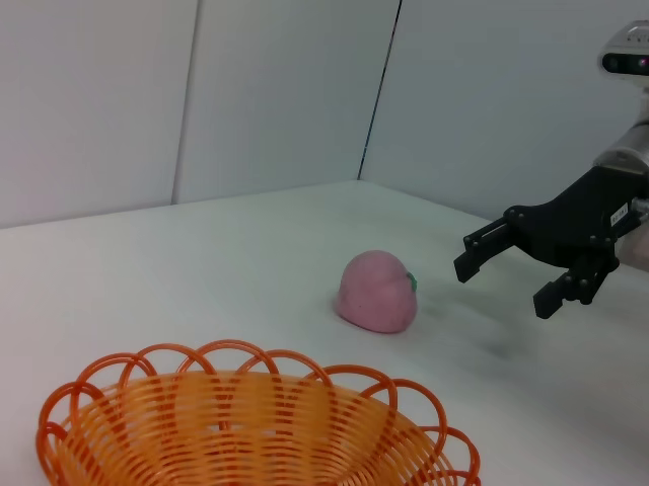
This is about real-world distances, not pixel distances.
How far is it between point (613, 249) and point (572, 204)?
45 millimetres

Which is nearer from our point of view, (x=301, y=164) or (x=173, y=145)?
(x=173, y=145)

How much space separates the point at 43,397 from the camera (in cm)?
29.8

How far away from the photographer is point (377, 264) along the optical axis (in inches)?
17.04

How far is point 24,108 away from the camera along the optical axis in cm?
45.8

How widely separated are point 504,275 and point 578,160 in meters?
0.248

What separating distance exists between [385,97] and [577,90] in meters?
0.250

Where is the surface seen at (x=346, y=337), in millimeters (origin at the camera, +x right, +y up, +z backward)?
(20, -63, -424)

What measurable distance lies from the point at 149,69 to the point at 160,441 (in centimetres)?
36.7

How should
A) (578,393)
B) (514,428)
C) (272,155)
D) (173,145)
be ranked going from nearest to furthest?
1. (514,428)
2. (578,393)
3. (173,145)
4. (272,155)

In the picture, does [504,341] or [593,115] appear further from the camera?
[593,115]

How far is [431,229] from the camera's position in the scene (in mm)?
746

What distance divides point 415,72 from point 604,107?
24.5 cm

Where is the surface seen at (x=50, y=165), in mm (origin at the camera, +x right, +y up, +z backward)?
(-210, 64, -491)

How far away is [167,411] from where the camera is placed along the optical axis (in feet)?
0.885

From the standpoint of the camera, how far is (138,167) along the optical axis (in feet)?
1.853

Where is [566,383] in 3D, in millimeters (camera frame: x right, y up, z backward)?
(171, -94, -428)

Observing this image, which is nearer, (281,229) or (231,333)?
(231,333)

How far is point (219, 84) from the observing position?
0.611 meters

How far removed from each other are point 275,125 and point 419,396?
1.393ft

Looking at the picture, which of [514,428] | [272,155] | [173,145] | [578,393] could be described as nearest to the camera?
[514,428]

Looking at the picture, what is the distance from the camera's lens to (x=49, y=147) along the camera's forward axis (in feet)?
1.591

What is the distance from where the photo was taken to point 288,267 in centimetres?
52.7
